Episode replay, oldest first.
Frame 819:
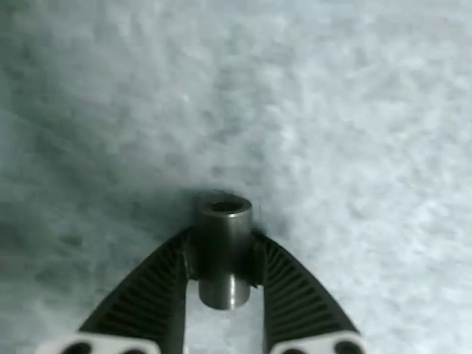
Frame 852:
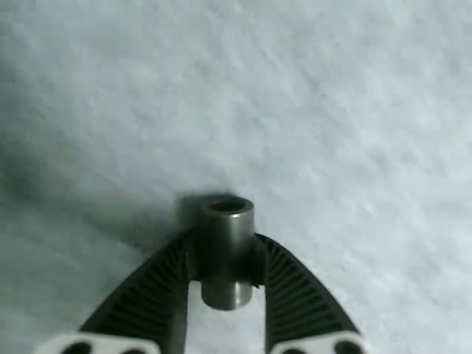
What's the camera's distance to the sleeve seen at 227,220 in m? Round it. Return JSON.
{"answer_m": 0.11}

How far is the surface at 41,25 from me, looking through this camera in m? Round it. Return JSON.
{"answer_m": 0.11}

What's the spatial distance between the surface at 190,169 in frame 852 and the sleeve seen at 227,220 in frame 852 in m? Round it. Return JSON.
{"answer_m": 0.03}

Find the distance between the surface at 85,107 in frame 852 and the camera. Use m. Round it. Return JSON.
{"answer_m": 0.12}

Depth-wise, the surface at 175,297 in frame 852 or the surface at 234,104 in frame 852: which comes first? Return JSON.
{"answer": "surface at 175,297 in frame 852"}

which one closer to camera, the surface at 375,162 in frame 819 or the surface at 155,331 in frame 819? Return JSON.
{"answer": "surface at 155,331 in frame 819"}

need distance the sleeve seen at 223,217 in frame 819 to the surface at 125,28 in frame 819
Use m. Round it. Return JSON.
{"answer_m": 0.06}

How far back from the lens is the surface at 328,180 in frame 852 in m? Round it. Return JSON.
{"answer_m": 0.13}

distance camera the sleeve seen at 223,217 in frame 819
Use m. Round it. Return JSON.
{"answer_m": 0.11}

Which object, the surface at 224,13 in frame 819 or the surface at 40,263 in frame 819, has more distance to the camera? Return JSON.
{"answer": "surface at 40,263 in frame 819"}

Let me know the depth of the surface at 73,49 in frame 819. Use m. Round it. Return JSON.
{"answer_m": 0.10}

